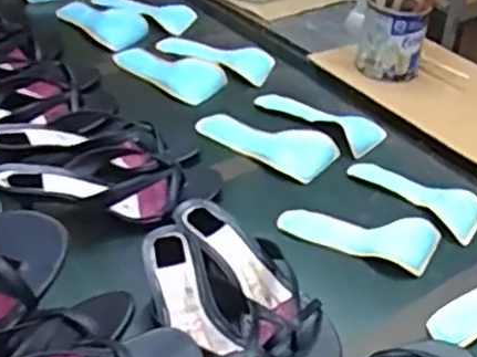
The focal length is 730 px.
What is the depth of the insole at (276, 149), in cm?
101.0
